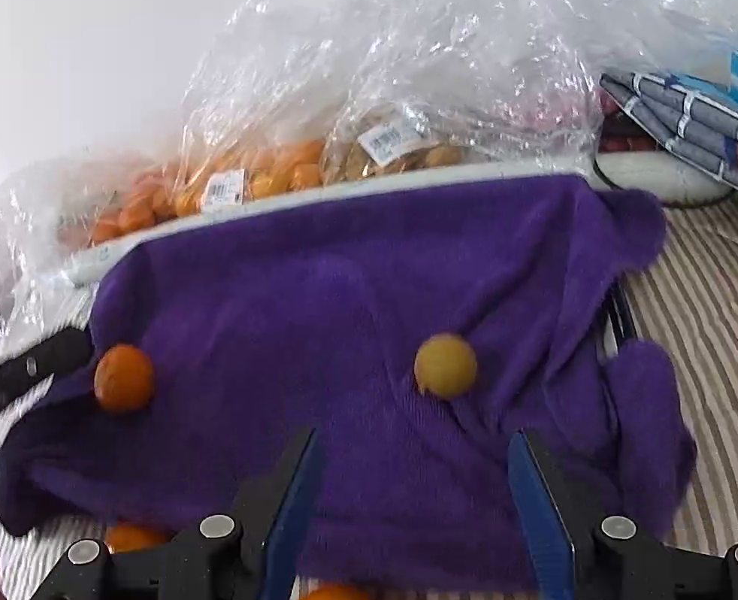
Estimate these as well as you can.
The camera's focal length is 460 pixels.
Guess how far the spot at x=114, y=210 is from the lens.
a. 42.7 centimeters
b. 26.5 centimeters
a.
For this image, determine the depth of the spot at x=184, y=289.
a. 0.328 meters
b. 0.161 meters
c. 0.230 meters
a.
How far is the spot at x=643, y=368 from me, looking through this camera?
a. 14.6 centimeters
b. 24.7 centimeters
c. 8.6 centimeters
a.
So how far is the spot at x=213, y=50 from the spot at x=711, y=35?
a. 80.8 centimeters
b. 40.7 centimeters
b.
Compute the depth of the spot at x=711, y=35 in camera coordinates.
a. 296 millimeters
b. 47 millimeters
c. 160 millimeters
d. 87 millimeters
c.
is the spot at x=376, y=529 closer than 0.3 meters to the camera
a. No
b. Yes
b.
